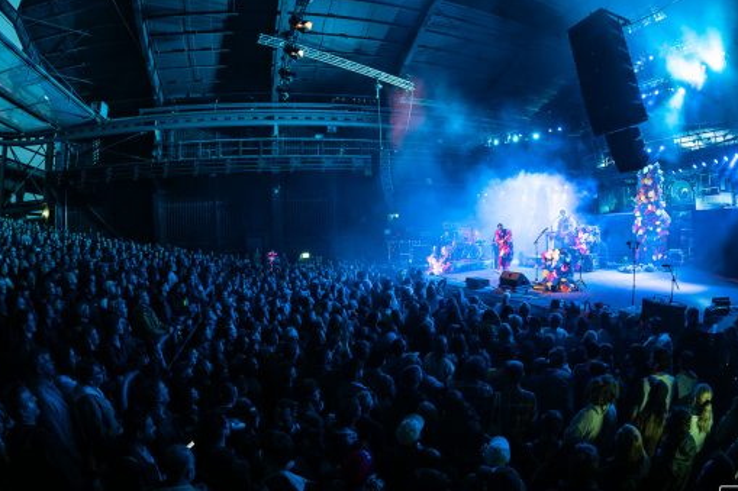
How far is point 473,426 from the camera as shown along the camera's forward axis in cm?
299

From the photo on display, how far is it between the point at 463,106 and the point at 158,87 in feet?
45.7

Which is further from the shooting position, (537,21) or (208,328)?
(537,21)

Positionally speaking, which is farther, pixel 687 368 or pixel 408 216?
pixel 408 216

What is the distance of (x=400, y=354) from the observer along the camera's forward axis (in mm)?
4521

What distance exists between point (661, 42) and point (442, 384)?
50.4ft

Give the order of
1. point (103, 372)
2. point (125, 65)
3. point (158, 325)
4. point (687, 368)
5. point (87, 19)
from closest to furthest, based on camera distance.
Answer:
point (103, 372)
point (687, 368)
point (158, 325)
point (87, 19)
point (125, 65)

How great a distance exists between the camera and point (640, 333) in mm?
5878

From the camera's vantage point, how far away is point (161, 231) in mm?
18853

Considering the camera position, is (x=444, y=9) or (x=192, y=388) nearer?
(x=192, y=388)

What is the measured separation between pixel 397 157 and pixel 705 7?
1174 cm

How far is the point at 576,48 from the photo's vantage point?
792 cm

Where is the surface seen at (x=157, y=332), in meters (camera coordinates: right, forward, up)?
(-2.94, 5.63, -1.20)

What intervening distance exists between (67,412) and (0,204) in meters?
26.3

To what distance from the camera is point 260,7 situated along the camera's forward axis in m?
13.9

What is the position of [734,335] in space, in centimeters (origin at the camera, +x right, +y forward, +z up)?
(471, 529, -115)

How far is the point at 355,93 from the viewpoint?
749 inches

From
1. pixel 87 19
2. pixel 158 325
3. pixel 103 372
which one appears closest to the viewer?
pixel 103 372

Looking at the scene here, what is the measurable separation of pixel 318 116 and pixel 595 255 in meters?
12.8

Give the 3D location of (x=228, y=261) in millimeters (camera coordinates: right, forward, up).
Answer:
(-4862, 13965, -540)

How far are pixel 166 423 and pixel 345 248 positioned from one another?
1655 cm

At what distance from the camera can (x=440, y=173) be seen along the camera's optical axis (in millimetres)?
19962

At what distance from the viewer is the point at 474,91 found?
19429 millimetres
